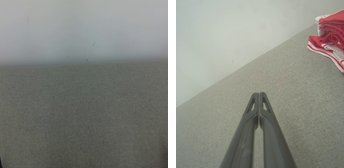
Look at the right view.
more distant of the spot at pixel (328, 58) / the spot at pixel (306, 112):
the spot at pixel (328, 58)
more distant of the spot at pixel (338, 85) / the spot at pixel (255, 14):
the spot at pixel (255, 14)
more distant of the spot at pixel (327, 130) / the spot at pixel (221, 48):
the spot at pixel (221, 48)
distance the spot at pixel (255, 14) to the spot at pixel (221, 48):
22.8 centimetres
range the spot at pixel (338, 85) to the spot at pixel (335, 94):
1.7 centimetres
